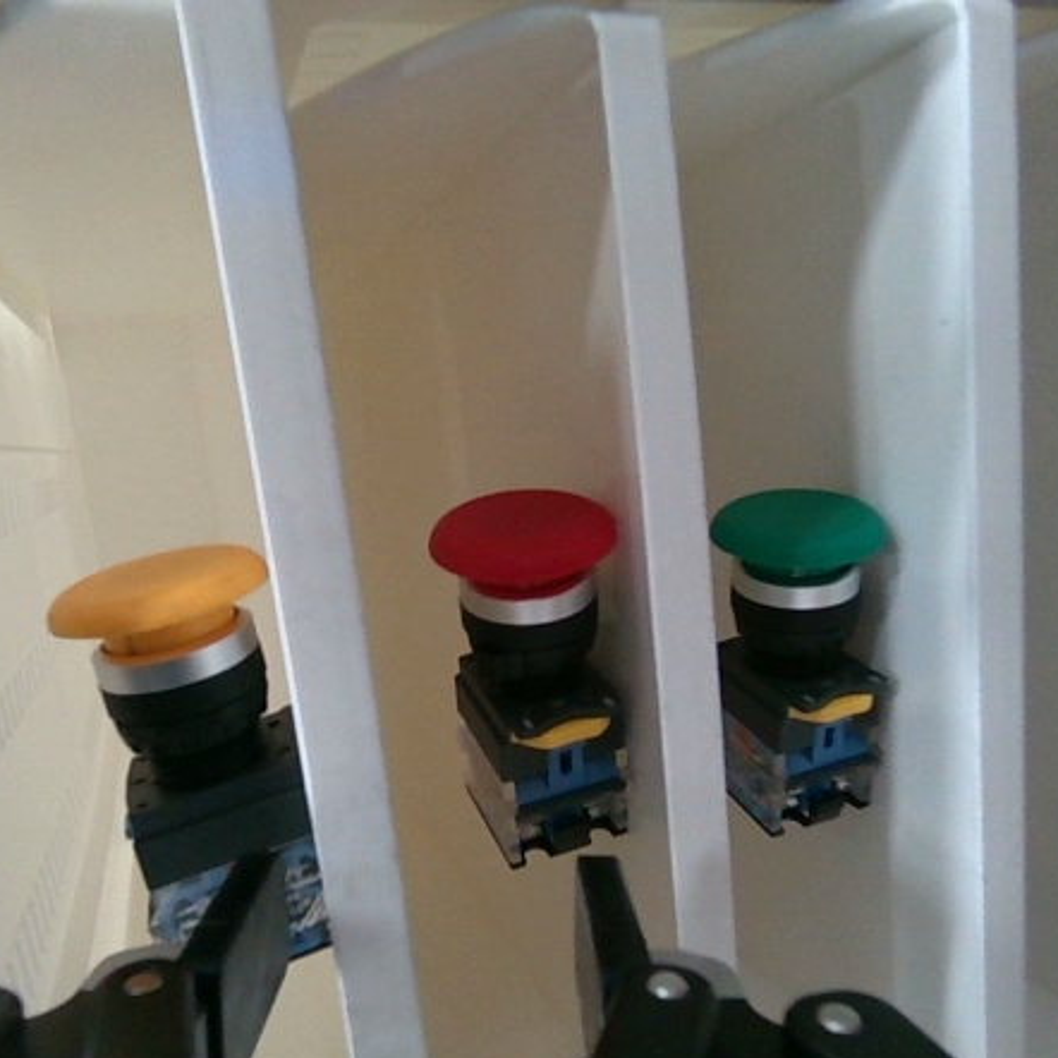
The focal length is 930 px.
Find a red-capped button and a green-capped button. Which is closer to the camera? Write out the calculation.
Red-capped button: pixel (520, 544), depth ≈ 18.5 cm
Green-capped button: pixel (793, 537), depth ≈ 20.8 cm
Compare the depths: 18.5 < 20.8
Closer: red-capped button
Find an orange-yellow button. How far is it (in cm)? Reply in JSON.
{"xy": [159, 604], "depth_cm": 15.7}
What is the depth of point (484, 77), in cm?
16.9
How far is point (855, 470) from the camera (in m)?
0.213
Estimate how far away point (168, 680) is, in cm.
16.1
